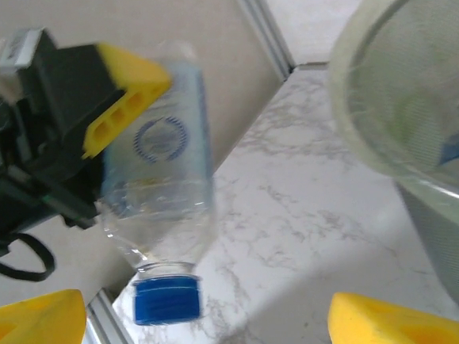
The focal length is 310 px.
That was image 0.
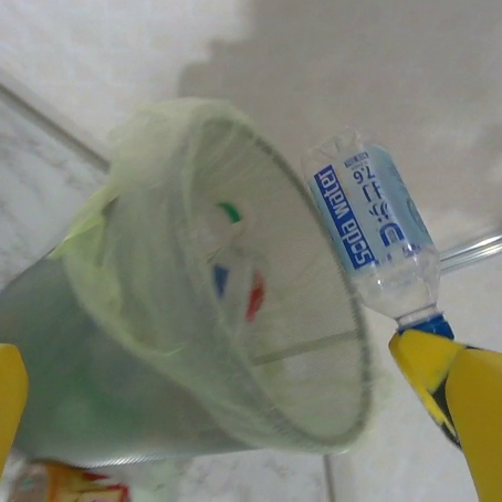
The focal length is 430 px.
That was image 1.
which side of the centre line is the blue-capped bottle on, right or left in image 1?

right

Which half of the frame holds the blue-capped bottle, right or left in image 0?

left

